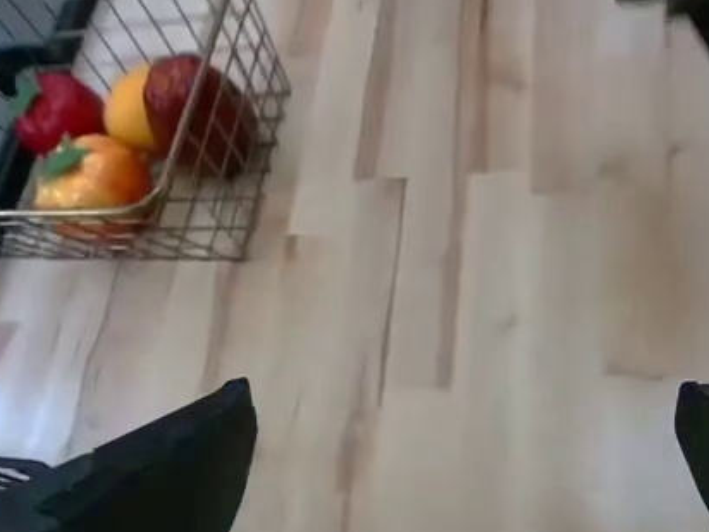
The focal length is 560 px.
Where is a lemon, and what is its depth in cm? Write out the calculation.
Pixel: (126, 111)
Edge pixels: (125, 76), (131, 145)
Apparent span = sqrt((131 - 125)**2 + (145 - 76)**2) = 69 px
Physical span ~ 5.2 cm
Distance from the camera = focal length * physical span / apparent span = 560 * 5.2 / 69 = 42.2 cm
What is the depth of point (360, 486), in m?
0.331
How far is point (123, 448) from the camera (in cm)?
7.6
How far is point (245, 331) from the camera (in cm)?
38.9
